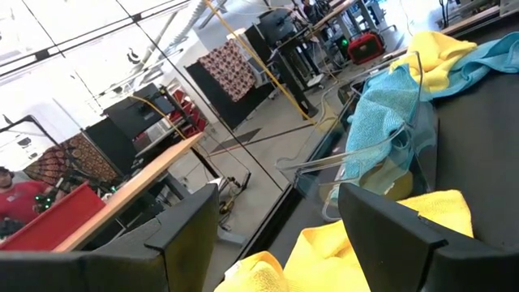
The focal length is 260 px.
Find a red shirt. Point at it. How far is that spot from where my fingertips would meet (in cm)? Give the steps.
Where the fingertips would meet: at (285, 194), depth ≈ 11.0 cm
Red shirt: at (17, 199), depth ≈ 166.5 cm
Ahead = object depth - fingertip depth = 166.5 - 11.0 = 155.5 cm
Right of the fingertips ≈ -157.7 cm
Down from the fingertips ≈ 30.3 cm
Straight-line distance = √(ahead² + right² + down²) = √(155.5² + (-157.7)² + 30.3²) = 223.5 cm
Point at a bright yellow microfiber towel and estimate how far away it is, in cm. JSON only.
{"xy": [442, 49], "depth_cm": 48.4}
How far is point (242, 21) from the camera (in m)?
4.041
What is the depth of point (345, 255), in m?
0.279
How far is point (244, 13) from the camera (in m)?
4.021
